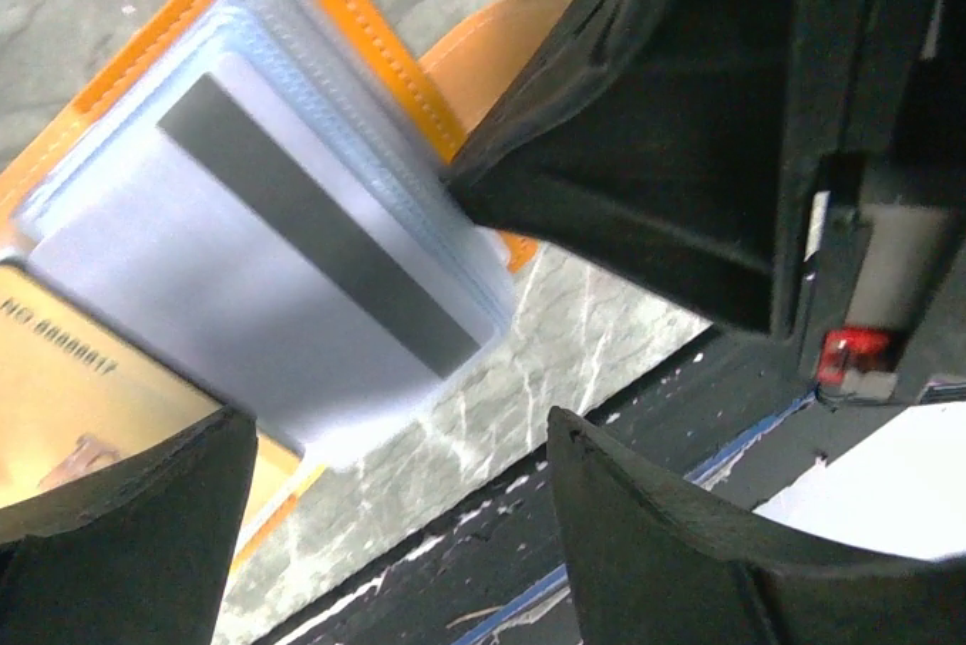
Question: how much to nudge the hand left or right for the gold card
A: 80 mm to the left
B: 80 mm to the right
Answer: A

